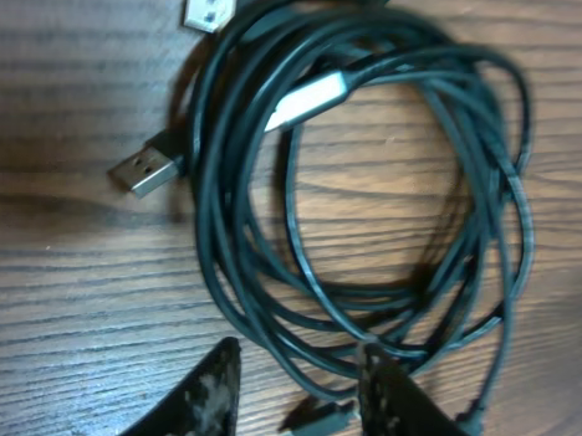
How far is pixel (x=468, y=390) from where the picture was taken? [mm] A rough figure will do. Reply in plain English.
Depth: 209 mm.

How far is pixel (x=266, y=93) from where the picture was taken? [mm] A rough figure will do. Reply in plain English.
Depth: 108 mm.

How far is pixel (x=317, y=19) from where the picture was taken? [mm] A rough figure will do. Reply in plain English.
Depth: 116 mm.

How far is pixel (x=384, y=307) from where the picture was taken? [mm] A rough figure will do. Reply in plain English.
Depth: 162 mm.

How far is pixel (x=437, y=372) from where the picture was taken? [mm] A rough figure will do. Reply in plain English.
Depth: 195 mm.

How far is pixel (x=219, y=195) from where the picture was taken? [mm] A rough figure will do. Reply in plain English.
Depth: 116 mm.

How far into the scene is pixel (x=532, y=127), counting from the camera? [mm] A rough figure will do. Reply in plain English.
About 186 mm from the camera.

